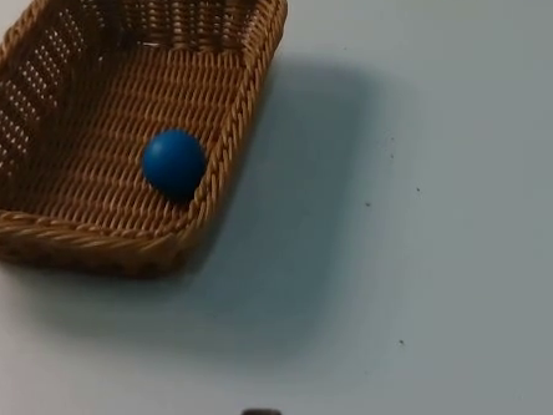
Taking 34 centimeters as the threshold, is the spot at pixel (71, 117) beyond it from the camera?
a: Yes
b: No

a: Yes

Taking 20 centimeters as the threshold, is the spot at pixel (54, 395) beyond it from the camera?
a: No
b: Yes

b: Yes

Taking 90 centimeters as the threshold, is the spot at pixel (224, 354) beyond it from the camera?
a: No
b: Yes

a: No

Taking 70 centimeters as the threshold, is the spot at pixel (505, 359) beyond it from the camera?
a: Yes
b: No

b: No

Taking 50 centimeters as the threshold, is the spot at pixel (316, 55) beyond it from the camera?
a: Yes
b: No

a: Yes

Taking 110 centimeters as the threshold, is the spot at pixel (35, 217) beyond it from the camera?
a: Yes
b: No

b: No

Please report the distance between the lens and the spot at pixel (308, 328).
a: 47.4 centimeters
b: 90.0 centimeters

a: 47.4 centimeters

